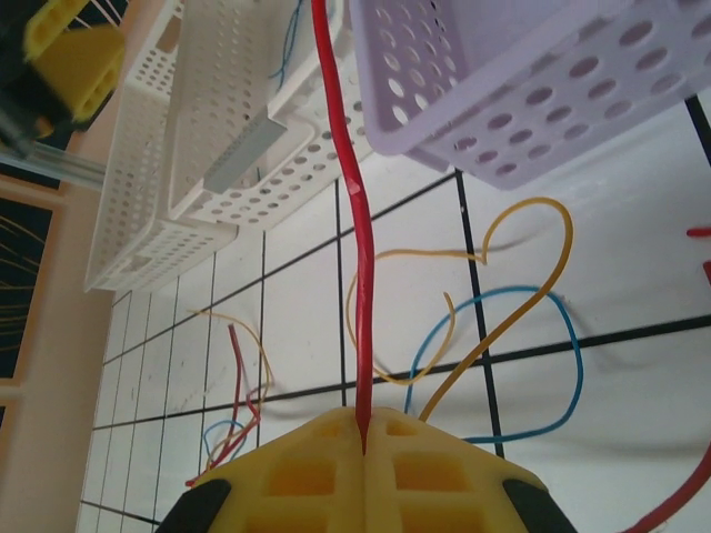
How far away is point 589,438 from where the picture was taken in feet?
0.524

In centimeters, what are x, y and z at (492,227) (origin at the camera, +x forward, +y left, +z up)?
(21.0, -6.6, 2.1)

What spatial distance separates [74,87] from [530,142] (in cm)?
27.2

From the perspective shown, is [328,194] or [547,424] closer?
[547,424]

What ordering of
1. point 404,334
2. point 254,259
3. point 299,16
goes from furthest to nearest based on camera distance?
point 299,16 → point 254,259 → point 404,334

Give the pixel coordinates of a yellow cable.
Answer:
(570, 239)

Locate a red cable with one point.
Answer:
(360, 311)

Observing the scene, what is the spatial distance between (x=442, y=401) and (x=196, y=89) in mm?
337

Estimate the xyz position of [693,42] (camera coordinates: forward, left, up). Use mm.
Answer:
(132, -102, 69)

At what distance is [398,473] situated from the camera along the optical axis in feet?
0.230

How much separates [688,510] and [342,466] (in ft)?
0.435

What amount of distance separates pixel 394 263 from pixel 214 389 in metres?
0.232

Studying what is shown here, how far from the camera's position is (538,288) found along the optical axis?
0.186 metres

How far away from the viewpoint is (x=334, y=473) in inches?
2.62

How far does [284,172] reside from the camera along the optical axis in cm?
29.4

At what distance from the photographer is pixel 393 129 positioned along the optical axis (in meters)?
0.161

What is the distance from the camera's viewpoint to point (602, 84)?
0.143 meters

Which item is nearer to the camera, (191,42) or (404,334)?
(404,334)

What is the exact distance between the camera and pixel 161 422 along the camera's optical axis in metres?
0.473
